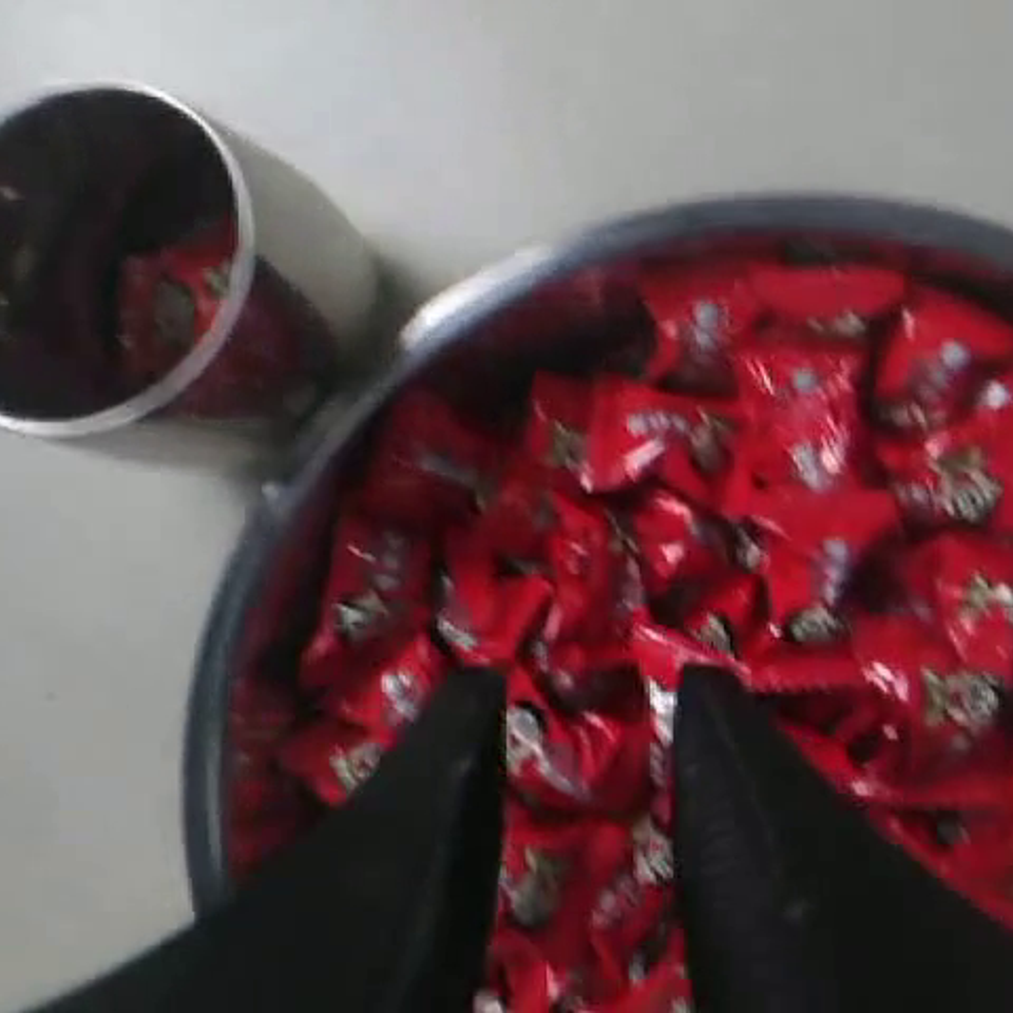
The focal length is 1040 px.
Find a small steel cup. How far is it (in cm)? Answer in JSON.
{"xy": [96, 178], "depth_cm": 20.9}
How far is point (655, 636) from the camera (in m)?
0.22
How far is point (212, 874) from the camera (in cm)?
20.7
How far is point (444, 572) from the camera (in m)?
0.23
